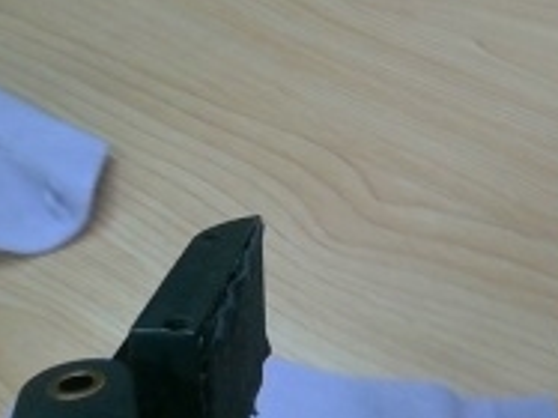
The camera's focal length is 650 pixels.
Is the camera more than 30 centimeters away from the spot at column 428, row 377?
Options: Yes | No
Answer:
No
In this picture, how far from the camera is the spot at column 428, row 258?
Options: 22 centimeters | 32 centimeters
Answer:
22 centimeters
Which is at less depth: the spot at column 353, row 171 or the spot at column 532, row 4?
Options: the spot at column 532, row 4 | the spot at column 353, row 171
Answer:
the spot at column 353, row 171
Need the farther of the spot at column 428, row 374 and the spot at column 296, row 219 from the camera.
Options: the spot at column 296, row 219 | the spot at column 428, row 374
Answer:
the spot at column 296, row 219
Depth to the spot at column 425, row 198, please.
Options: 24 centimeters | 11 centimeters | 5 centimeters
Answer:
24 centimeters
Let me check the distance from the spot at column 532, row 4 to the spot at column 428, row 374.
Options: 21 centimeters | 15 centimeters
Answer:
21 centimeters
